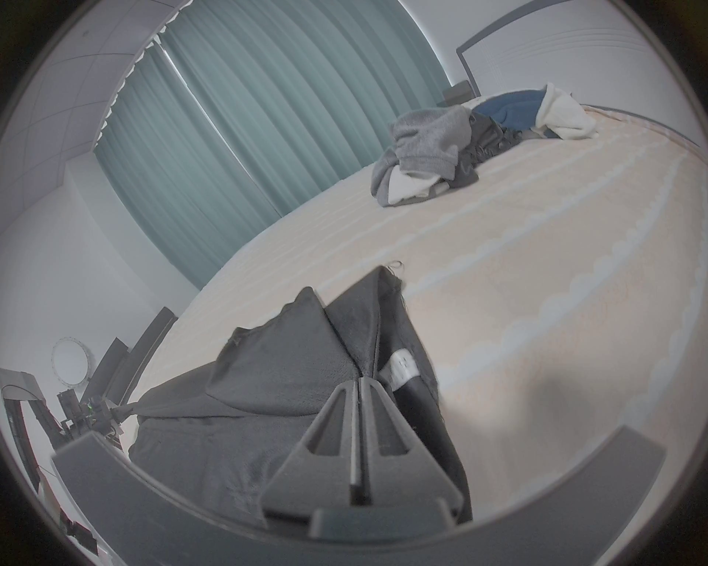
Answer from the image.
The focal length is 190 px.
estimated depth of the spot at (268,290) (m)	0.33
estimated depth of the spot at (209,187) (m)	1.44
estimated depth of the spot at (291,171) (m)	1.40
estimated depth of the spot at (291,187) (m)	1.48
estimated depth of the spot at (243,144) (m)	1.23
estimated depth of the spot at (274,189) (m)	1.49
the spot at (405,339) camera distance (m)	0.12
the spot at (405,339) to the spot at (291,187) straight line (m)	1.70
